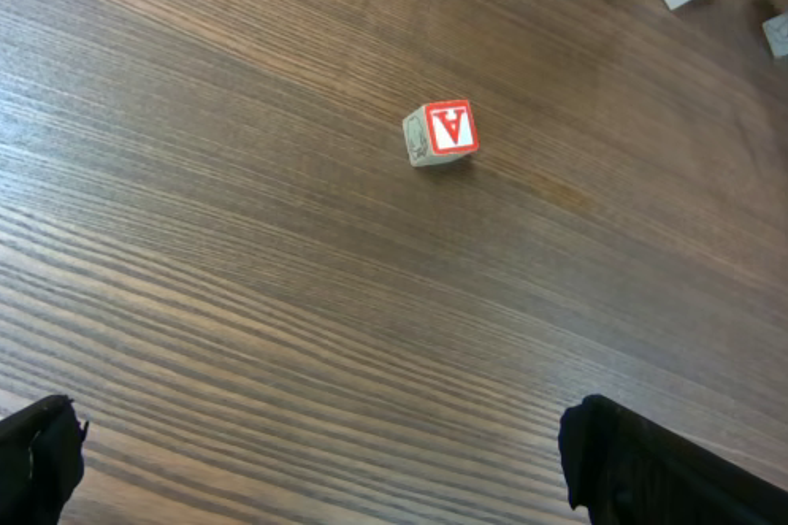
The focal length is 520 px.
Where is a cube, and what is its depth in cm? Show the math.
Pixel: (439, 127)
Endpoints: (406, 139), (475, 125)
Size in pixels = √((475 - 406)² + (139 - 125)²) = 70 px
Real size ≈ 3.9 cm
Distance from the camera = focal length × real size / size in pixels = 520 × 3.9 / 70 = 29.0 cm
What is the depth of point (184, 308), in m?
0.27
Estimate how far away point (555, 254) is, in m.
0.33
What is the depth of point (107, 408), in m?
0.26
